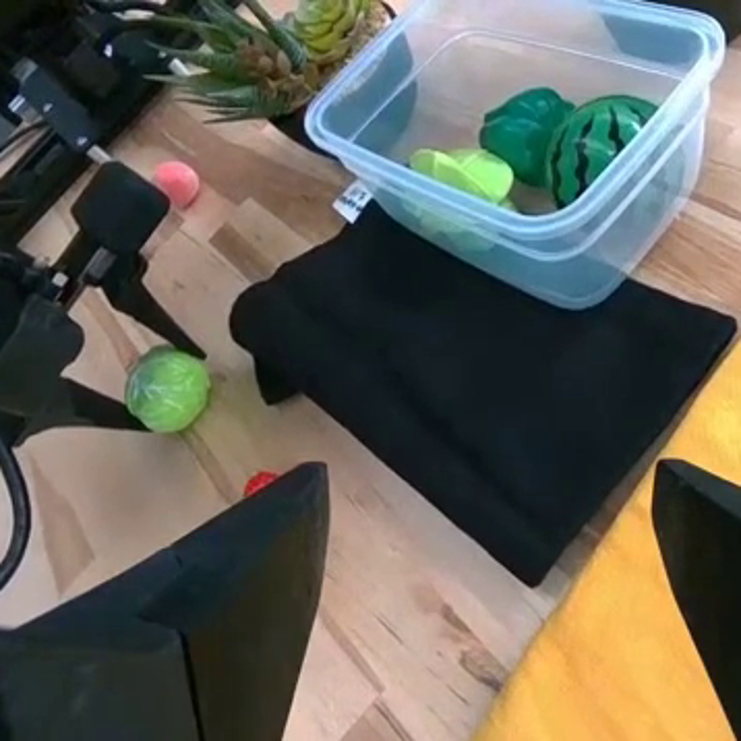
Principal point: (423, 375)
Q1. Vector, fingertips to the dark-striped green melon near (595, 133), camera axes x right, y down, z forward, metres.
A1. (0.059, -0.123, 0.182)

